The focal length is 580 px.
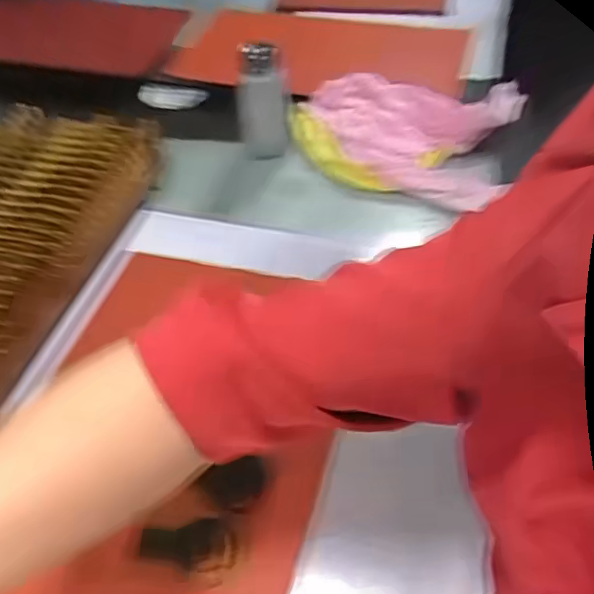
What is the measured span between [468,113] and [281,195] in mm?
246

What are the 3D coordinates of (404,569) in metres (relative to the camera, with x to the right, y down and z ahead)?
(0.074, 0.187, 0.395)

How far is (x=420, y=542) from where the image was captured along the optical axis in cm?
40.5

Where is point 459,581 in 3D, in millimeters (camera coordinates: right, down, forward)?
(110, 193, 390)

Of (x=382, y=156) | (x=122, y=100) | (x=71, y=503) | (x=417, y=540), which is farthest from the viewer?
(x=122, y=100)

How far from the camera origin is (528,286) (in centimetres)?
26.0

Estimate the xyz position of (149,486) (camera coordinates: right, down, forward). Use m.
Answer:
(-0.072, 0.092, 0.280)

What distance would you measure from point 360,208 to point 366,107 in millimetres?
154

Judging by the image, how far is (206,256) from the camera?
0.62m

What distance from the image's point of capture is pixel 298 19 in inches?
34.50

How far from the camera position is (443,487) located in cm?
42.1

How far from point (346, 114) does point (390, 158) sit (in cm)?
8.8

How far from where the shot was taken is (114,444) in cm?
26.6

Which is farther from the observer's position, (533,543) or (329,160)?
(329,160)

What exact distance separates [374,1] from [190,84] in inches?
26.50

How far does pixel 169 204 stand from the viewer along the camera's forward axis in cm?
66.1

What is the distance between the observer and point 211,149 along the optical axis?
0.73 metres

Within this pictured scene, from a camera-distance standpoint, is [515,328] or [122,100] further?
[122,100]

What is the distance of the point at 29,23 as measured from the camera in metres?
0.95

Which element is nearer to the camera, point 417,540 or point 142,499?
point 142,499

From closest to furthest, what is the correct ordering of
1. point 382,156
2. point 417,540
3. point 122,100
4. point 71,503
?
point 71,503 < point 417,540 < point 382,156 < point 122,100

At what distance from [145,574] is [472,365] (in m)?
0.27

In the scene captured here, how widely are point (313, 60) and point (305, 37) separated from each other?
50 millimetres
